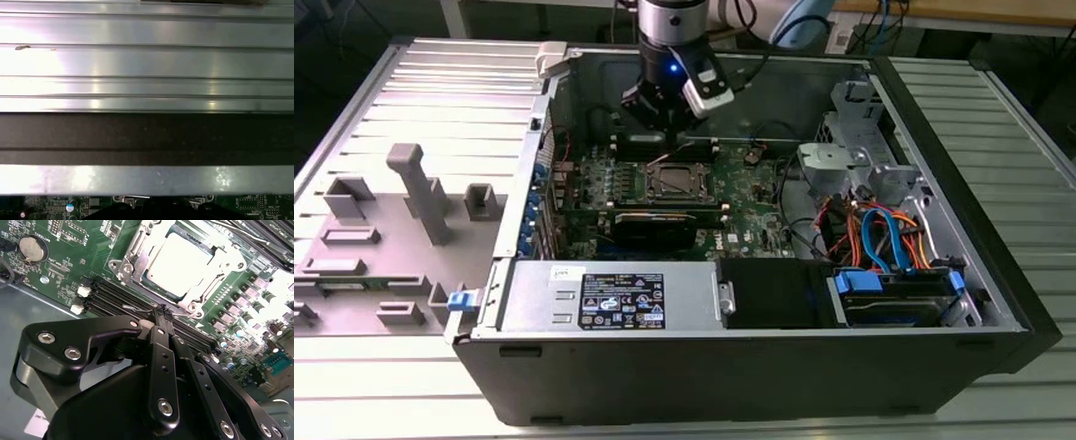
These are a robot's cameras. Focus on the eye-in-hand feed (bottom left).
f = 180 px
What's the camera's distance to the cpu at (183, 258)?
It's roughly 147mm from the lens.
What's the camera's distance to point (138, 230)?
It's roughly 141mm from the lens.
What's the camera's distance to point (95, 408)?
It's roughly 60mm from the lens.
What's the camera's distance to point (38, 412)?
It's roughly 106mm from the lens.
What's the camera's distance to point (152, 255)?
It's roughly 148mm from the lens.
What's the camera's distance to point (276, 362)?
It's roughly 200mm from the lens.
